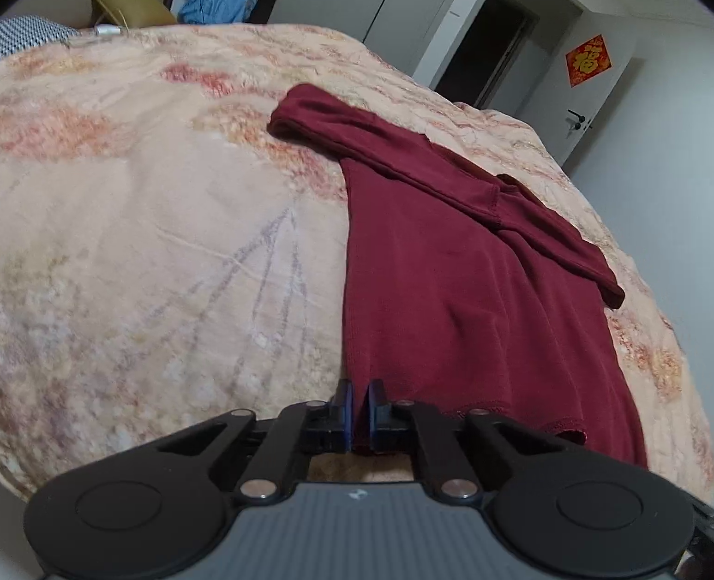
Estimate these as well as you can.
The distance from the camera to the dark red garment near (453, 282) is 9.3 inches.
Between the floral bed cover near (139, 244) and pixel (497, 64), the one that comes first in depth is the floral bed cover near (139, 244).
From where the picture was taken, pixel (319, 329) is about 7.1 inches away.
Given pixel (289, 96) and pixel (214, 260), the farther one from the lens is pixel (289, 96).
As for pixel (642, 241) and pixel (571, 172), the farther away is pixel (571, 172).
The scene depth at pixel (644, 247) is 59.0 inches.
